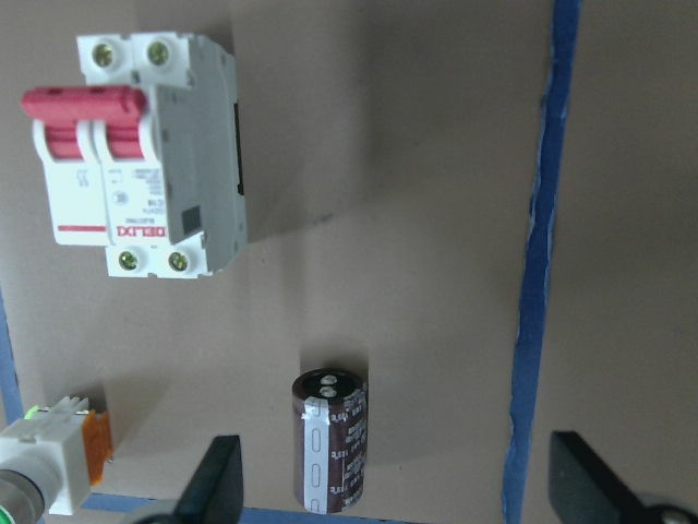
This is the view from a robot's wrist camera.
how should the end effector move to reach the white circuit breaker near column 136, row 146, relative to itself
Measure in millimetres.
left 70 / up 91 / back 16
How far is the capacitor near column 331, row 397 from where the fingertips are? Measure in millimetres. Number only.
43
